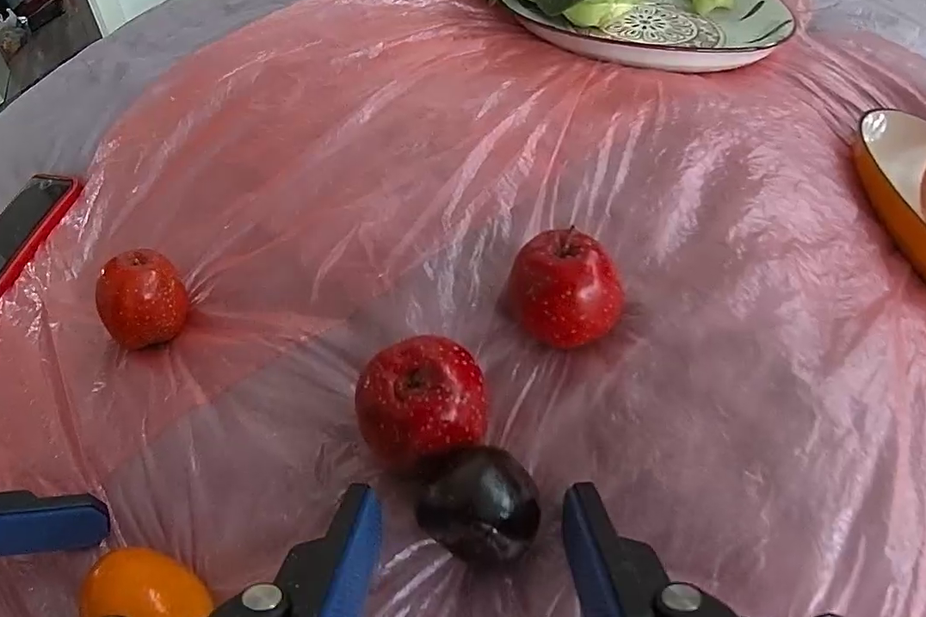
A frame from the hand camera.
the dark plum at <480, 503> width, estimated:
2.8 cm
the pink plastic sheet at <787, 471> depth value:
11.6 cm
